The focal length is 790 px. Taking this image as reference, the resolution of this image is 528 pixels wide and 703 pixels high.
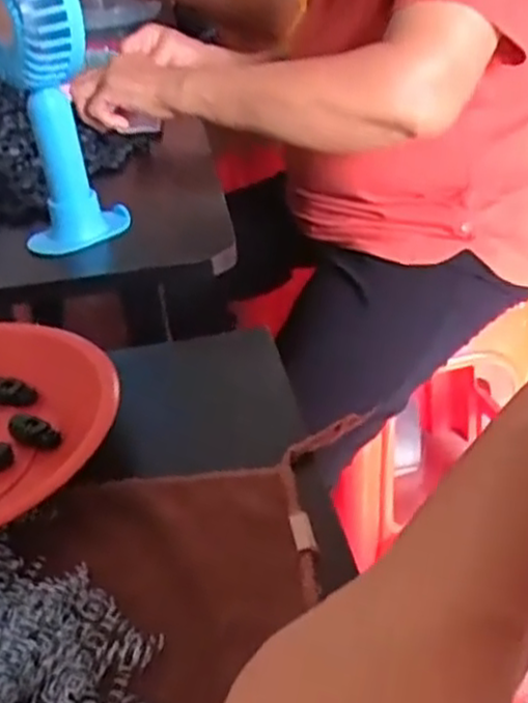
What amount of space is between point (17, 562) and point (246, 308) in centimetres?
95.9

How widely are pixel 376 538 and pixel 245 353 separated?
2.083 feet

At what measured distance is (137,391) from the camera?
0.465 meters

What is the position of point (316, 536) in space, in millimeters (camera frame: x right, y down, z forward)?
(22, 77, 328)

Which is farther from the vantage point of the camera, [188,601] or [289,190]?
[289,190]

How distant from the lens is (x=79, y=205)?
2.067 feet

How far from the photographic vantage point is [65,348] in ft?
1.427

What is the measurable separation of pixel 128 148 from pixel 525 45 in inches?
16.97

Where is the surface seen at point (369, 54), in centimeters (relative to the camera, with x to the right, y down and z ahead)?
(10.2, -28.7, 75.5)

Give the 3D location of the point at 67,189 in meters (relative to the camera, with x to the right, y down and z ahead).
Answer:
(-0.154, -0.128, 0.620)

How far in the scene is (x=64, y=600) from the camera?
30.1 cm

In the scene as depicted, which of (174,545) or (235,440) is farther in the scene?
(235,440)

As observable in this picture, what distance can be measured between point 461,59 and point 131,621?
69.9 cm

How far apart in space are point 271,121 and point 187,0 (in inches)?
34.47

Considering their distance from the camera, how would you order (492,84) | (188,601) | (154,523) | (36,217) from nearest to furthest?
(188,601) → (154,523) → (36,217) → (492,84)

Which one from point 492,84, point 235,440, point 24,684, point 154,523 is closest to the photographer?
point 24,684

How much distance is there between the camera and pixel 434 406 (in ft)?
4.962

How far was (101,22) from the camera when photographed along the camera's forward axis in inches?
61.90

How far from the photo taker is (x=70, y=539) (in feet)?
1.074

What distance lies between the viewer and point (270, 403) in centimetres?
47.3

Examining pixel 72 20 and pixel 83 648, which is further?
pixel 72 20

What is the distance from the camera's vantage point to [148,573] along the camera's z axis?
12.29 inches

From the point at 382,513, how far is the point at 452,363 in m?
0.218
